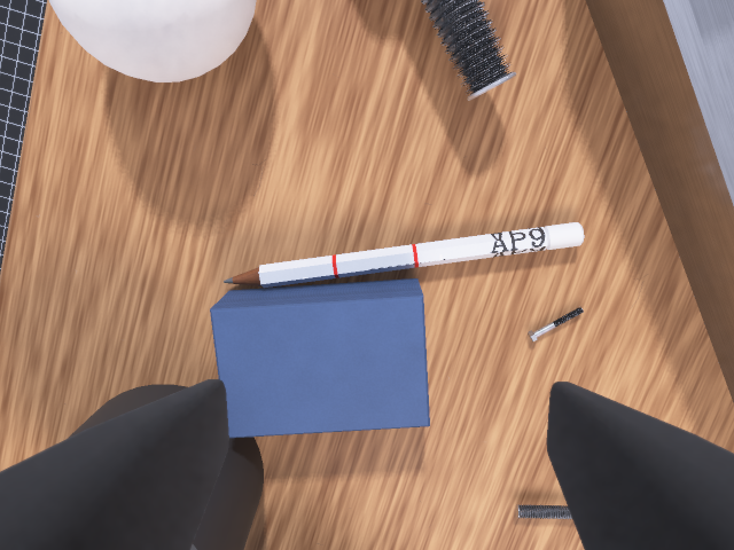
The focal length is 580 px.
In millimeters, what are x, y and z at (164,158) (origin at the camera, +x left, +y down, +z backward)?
(82, -47, -237)

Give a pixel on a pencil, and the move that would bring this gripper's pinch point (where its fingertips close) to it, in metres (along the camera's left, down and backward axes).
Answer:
[413, 256], offset (-0.015, -0.038, -0.111)

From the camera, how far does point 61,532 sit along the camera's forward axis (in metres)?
0.062

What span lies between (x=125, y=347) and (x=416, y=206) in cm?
13.9

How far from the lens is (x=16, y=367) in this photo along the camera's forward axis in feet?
0.840

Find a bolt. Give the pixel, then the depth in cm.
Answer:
(554, 324), 24.6 cm

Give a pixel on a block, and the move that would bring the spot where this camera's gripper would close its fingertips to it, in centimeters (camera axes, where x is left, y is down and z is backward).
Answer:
(322,358), offset (2.1, 0.1, -9.6)

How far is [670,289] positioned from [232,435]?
0.622 ft

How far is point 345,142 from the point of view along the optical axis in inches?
9.25

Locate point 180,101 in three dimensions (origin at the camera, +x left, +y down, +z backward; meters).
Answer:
(0.074, -0.069, -0.232)

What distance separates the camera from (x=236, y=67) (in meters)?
0.229

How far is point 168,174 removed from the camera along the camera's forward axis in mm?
238

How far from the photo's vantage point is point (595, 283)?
0.246 meters

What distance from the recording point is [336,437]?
0.261 metres

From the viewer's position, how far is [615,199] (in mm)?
238

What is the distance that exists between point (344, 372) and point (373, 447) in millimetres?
59

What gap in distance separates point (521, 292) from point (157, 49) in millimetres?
165
